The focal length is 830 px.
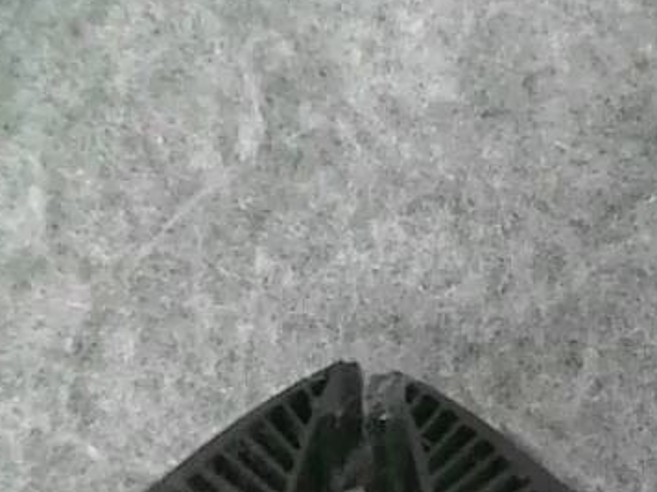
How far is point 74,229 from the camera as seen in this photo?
136 millimetres

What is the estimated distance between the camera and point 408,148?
13.6 cm

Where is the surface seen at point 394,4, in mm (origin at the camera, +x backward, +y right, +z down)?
(-138, 11, -40)

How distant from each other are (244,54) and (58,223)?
4.0 cm

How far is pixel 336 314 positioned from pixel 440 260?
19mm

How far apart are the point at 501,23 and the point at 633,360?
0.060 meters

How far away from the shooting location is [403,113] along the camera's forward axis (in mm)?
136

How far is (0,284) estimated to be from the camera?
0.136 meters

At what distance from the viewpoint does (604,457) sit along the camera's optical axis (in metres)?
0.130

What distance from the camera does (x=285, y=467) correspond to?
0.367ft

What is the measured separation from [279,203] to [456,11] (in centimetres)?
4.3

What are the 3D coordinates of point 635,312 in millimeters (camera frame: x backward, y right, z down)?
(-132, 50, 11)

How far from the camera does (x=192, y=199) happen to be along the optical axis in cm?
13.6

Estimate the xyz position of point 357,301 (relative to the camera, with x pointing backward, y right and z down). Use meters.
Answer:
(-0.134, 0.005, 0.009)

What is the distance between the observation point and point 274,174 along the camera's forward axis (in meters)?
0.136

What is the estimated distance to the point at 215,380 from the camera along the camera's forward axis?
135 millimetres

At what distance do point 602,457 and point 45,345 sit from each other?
0.294 feet
